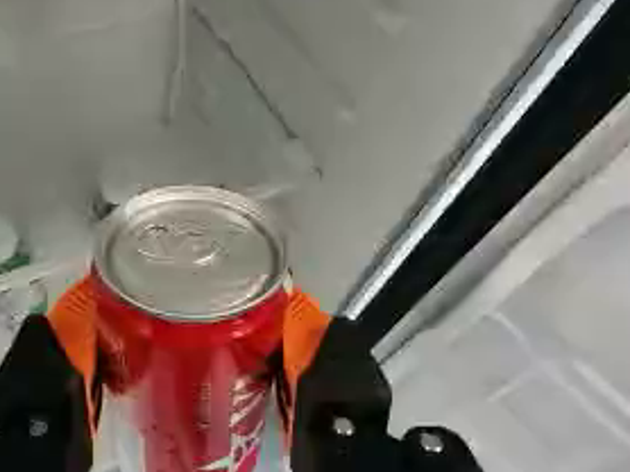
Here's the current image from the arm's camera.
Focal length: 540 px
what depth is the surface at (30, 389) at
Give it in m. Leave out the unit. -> 0.118
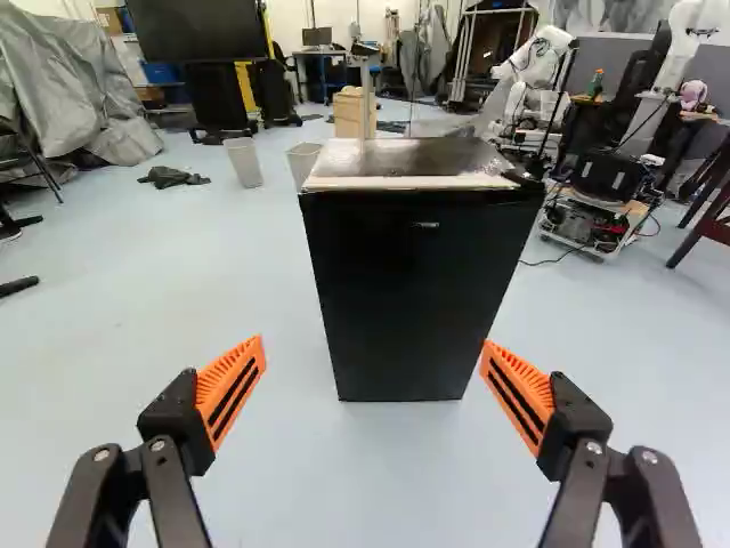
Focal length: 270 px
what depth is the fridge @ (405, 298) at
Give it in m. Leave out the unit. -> 0.683
